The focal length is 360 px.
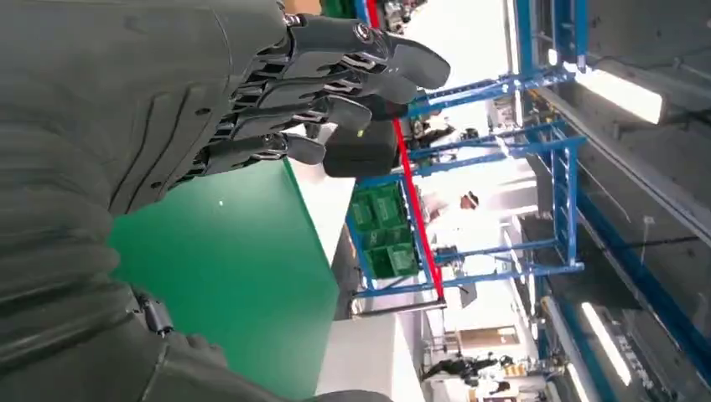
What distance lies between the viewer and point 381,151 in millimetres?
1032

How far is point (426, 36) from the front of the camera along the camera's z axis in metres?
4.86

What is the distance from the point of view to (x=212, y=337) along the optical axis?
49.3 cm

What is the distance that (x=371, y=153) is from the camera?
103.7 cm

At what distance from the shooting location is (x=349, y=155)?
1052 mm
